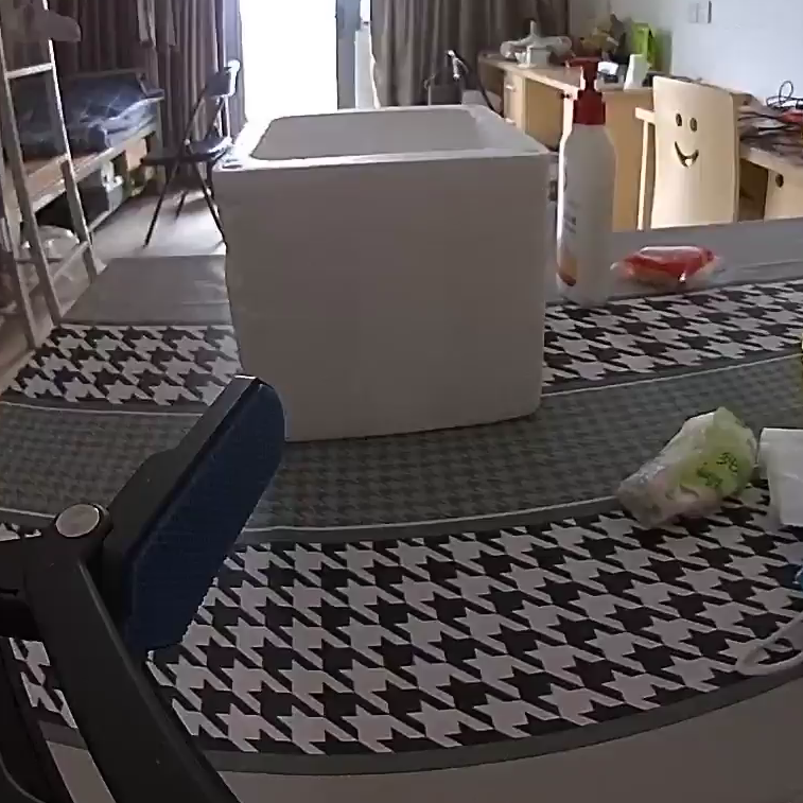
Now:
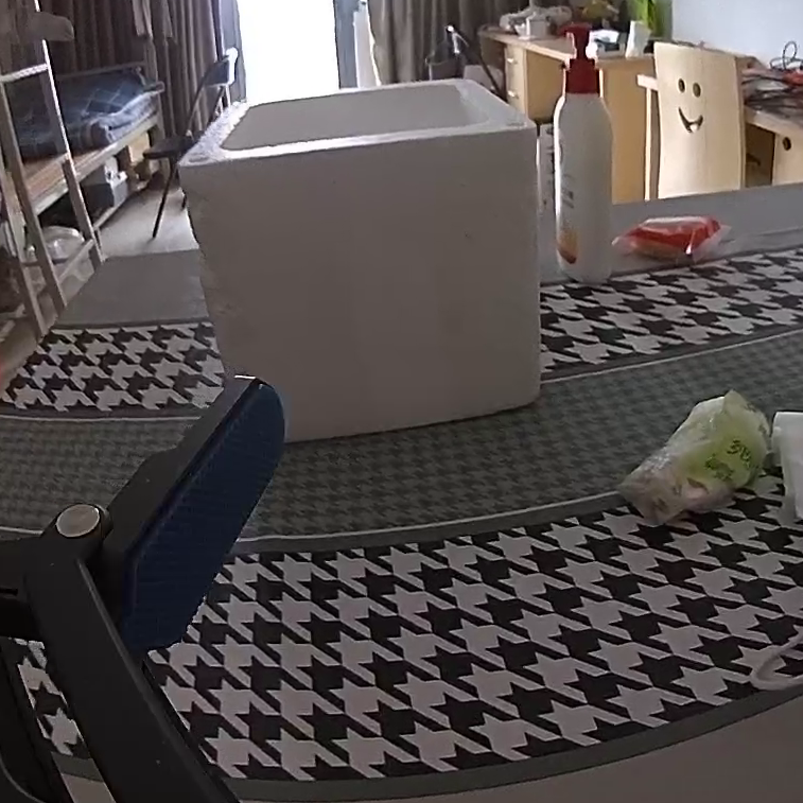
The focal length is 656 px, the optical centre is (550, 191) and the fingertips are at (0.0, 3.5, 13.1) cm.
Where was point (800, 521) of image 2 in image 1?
[783, 528]
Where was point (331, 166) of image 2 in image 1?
[353, 180]
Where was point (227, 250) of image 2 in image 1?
[252, 255]
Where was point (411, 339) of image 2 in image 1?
[421, 349]
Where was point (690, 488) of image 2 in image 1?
[682, 494]
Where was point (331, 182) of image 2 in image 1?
[352, 196]
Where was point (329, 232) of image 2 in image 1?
[351, 243]
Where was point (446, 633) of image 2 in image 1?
[450, 620]
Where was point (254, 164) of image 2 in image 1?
[281, 175]
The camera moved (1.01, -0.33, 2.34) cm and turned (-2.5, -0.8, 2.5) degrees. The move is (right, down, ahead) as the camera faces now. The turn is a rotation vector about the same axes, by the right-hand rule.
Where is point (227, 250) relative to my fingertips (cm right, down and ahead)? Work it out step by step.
In image 1: (252, 255)
Lens distortion: too large to triangulate
Estimated depth ≈ 27.5 cm
Right of the camera ≈ -14.9 cm
Down from the camera ≈ 2.7 cm
From the fingertips = (right, down, depth) − fingertips = (-14.9, 2.7, 27.5) − (0.0, 3.5, 13.1) = (-14.9, -0.8, 14.4) cm
Between the fingers? no
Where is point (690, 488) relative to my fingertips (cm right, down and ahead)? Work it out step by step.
In image 1: (682, 494)
Lens distortion: noticeable, but triangulation still works here
Corrected for the turn = (682, 494) rotated by (2.5, 0.8, -2.5) degrees = (701, 455)
Shift in y = 455 − 488 = -33 px
Pixels from centre = 455 − 191 = 264 px
Depth = (focal length × move down − pixels from centre × move ahead) ÷ shift = (656 × (-0.33) − 264 × 2.34) ÷ (-33) = (-216.48 − 617.76) ÷ (-33) = -834.24 ÷ (-33) = 25.3 cm
Right of the camera ≈ 5.9 cm
Down from the camera ≈ 12.6 cm
From the fingertips = (right, down, depth) − fingertips = (5.9, 12.6, 25.3) − (0.0, 3.5, 13.1) = (5.9, 9.1, 12.2) cm
Between the fingers? no
